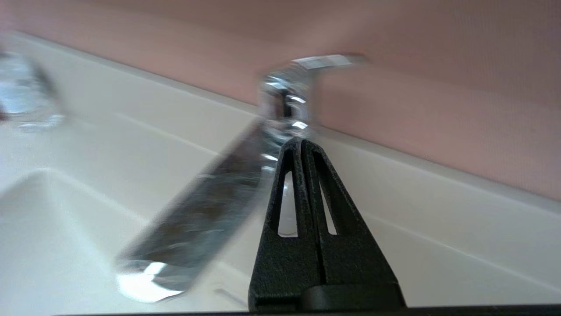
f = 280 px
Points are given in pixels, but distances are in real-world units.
Input: how far away is the spot at (547, 94) from the spot at (488, 56)
Output: A string stretched from the spot at (488, 56) to the spot at (547, 94) would measure 4.1 centimetres.
Input: If you measured from the camera, would the spot at (432, 45) or the spot at (124, 199) be closer?
Output: Between the spot at (432, 45) and the spot at (124, 199), the one more in the foreground is the spot at (432, 45).
Input: Measure how far the spot at (432, 45) and the spot at (440, 78) are from each other.
Output: The 3D distance between the spot at (432, 45) and the spot at (440, 78) comes to 2.2 centimetres.
